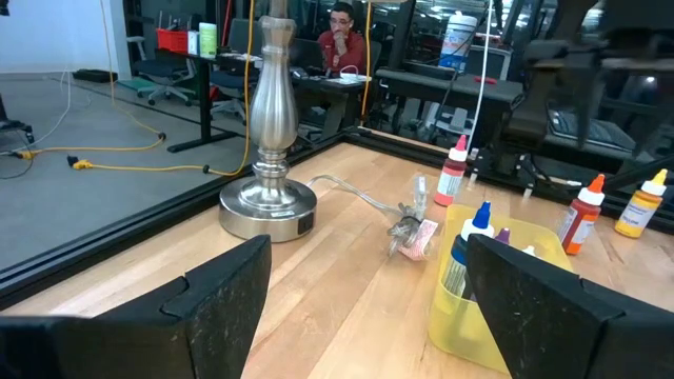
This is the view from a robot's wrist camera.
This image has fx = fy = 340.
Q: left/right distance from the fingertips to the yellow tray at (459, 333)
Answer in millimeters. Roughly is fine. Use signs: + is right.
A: +85
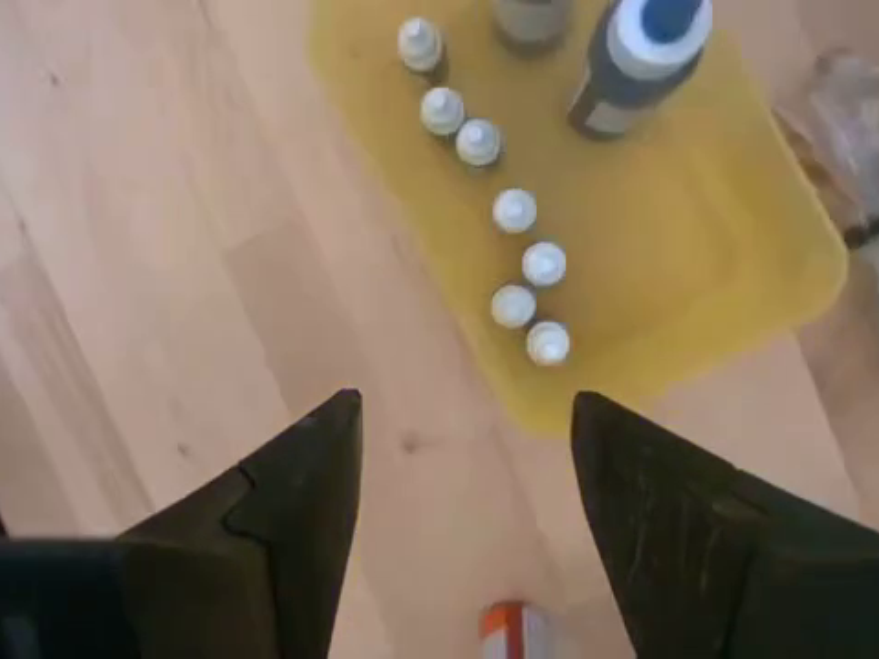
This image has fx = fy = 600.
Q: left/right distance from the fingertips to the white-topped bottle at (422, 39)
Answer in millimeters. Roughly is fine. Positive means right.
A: -11
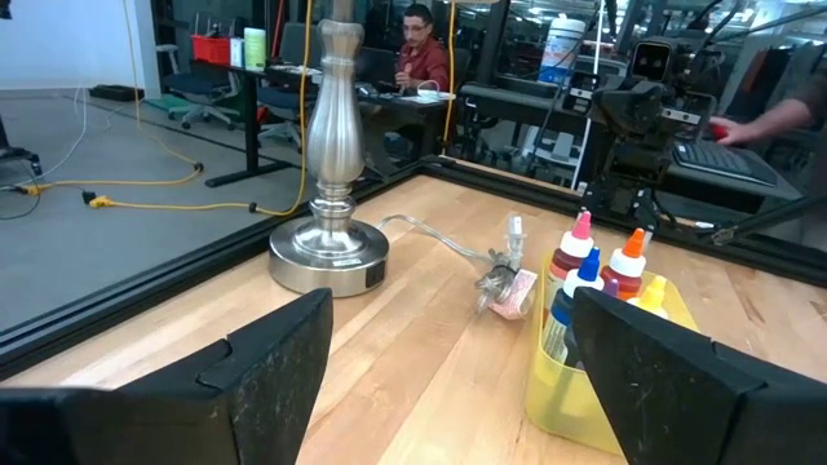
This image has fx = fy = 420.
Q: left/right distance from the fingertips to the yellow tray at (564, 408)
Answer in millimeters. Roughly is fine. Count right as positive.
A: +85
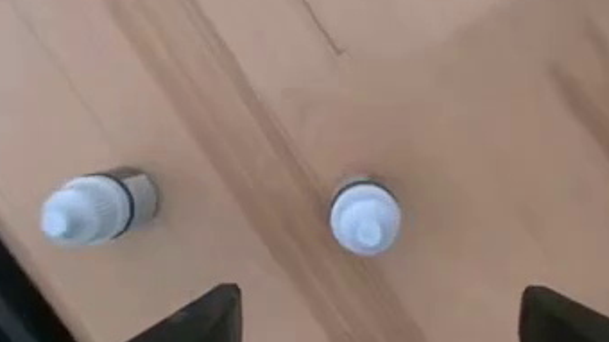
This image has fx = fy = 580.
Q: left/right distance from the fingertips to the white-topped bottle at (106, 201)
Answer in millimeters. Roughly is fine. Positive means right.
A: -72
